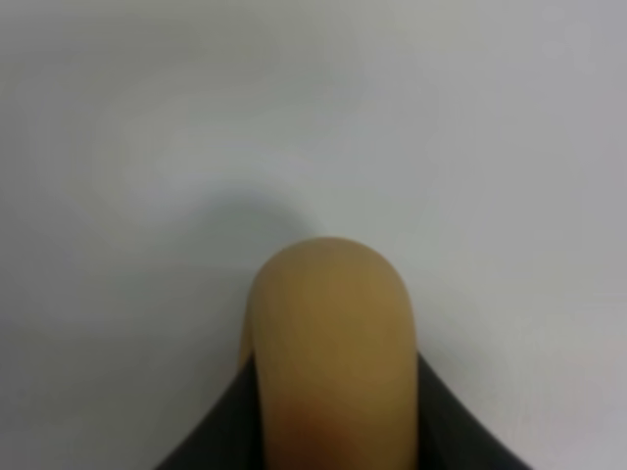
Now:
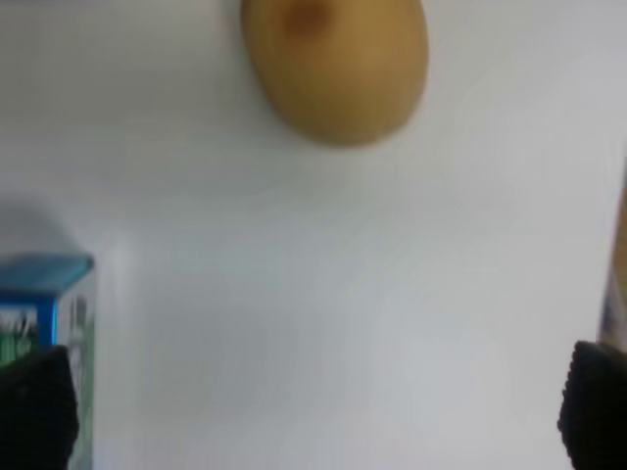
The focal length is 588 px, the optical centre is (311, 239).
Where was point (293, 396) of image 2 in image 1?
out of view
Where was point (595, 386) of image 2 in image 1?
on the gripper
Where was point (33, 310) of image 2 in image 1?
out of view
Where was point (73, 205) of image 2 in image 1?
out of view
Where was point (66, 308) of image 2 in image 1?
out of view
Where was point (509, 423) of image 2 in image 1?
out of view
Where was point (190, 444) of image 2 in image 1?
out of view
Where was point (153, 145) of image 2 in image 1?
out of view
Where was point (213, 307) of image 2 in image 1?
out of view
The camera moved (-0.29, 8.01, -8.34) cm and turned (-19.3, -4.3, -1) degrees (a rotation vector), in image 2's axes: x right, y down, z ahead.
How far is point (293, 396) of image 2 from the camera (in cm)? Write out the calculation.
In image 1: out of view, so can't triangulate
Depth by eye ≈ 23.9 cm
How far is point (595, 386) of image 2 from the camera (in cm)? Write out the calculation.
In image 1: it moves with the camera, so can't triangulate
Depth by eye ≈ 11.0 cm
